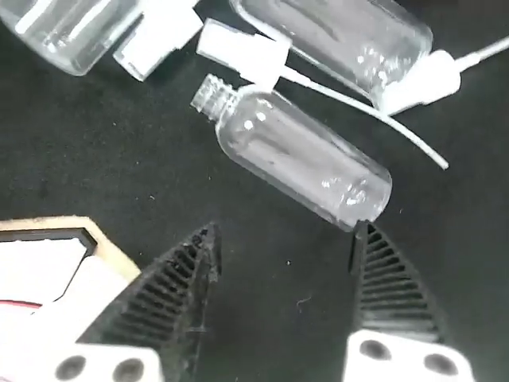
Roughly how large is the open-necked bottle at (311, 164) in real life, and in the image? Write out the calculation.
True size ≈ 12.0 cm
Opposite edges: (199, 89), (382, 211)
Size in pixels = sqrt((382 - 199)^2 + (211 - 89)^2) = 220 px
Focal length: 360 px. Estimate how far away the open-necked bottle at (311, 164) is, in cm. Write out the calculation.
Distance from the camera = focal length * true size / size in pixels = 360 * 12.0 / 220 = 19.6 cm
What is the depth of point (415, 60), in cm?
18.4
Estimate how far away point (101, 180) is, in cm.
20.6
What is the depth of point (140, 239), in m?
0.221
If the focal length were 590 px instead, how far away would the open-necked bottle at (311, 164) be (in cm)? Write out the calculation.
Distance from the camera = focal length * true size / size in pixels = 590 * 12.0 / 220 = 32.2 cm
